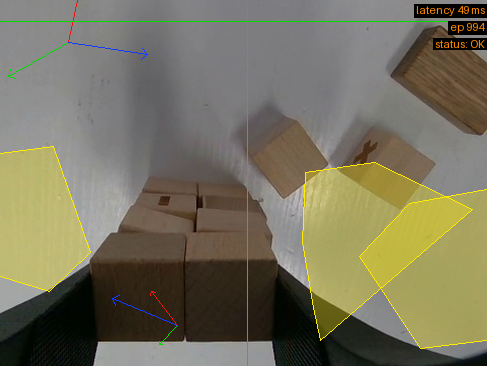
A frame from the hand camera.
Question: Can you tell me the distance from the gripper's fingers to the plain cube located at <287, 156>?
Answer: 9.0 cm

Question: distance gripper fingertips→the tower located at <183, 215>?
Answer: 4.0 cm

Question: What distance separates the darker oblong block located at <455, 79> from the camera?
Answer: 20.9 cm

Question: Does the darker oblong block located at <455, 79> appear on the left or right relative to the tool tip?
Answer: right

